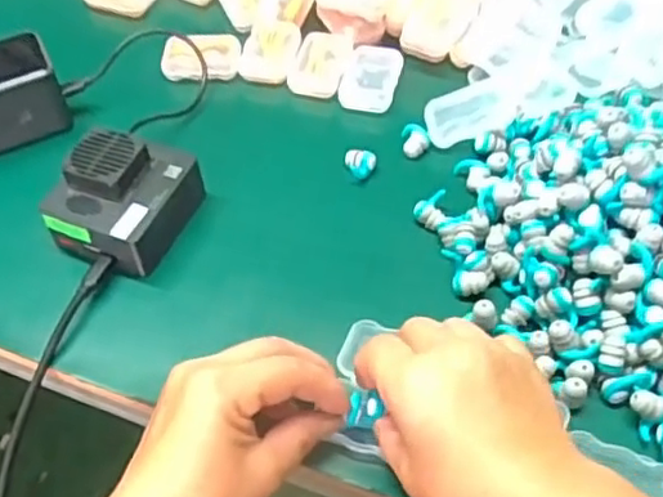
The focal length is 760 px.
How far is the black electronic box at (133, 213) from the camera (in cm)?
47.0
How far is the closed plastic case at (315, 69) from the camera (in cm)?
55.4
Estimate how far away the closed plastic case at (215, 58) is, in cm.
55.5
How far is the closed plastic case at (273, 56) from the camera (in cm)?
56.1
